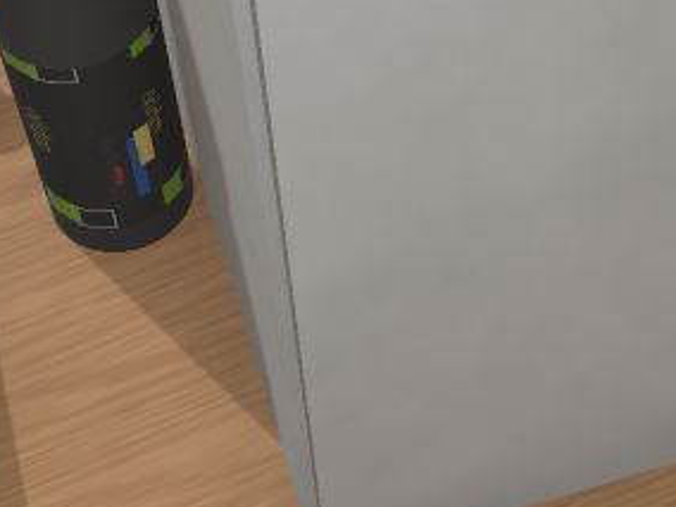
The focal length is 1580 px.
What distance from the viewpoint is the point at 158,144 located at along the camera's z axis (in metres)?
0.559

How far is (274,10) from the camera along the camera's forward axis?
1.003ft

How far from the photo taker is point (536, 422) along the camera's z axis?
1.577ft

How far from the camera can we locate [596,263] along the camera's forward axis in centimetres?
41.6

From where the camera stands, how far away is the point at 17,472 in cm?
54.5

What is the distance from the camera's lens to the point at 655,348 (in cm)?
46.5

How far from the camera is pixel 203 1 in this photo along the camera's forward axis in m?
0.379
